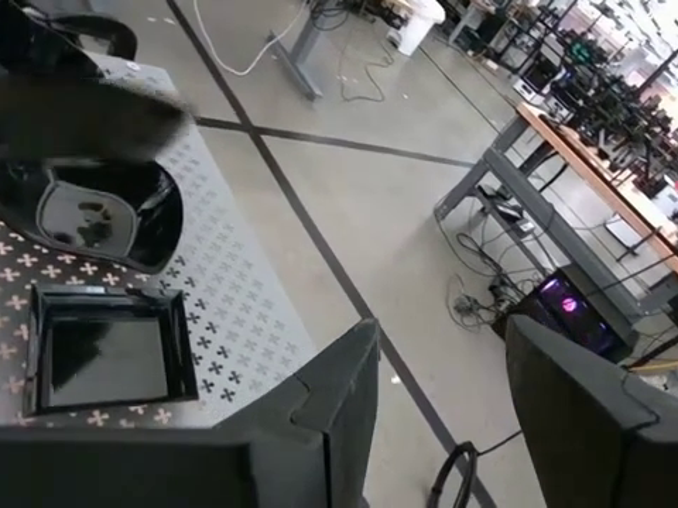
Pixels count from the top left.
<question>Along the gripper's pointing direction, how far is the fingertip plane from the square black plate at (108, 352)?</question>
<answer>About 8.6 cm.</answer>
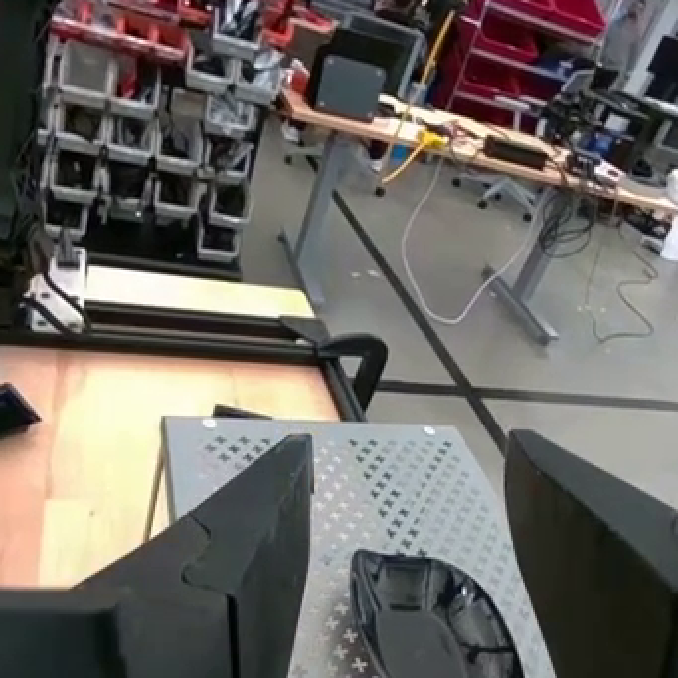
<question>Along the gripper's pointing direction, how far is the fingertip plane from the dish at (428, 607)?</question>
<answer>About 17.5 cm.</answer>
